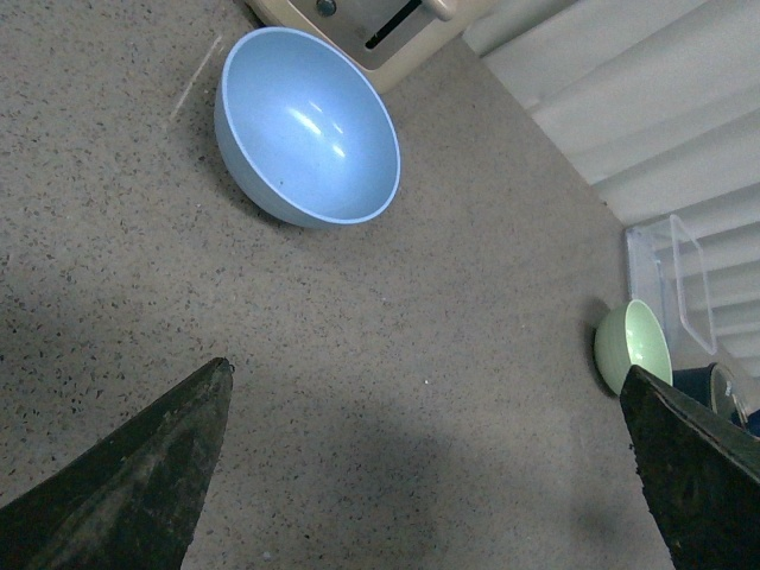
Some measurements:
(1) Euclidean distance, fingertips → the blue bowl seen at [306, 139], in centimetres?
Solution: 29.7 centimetres
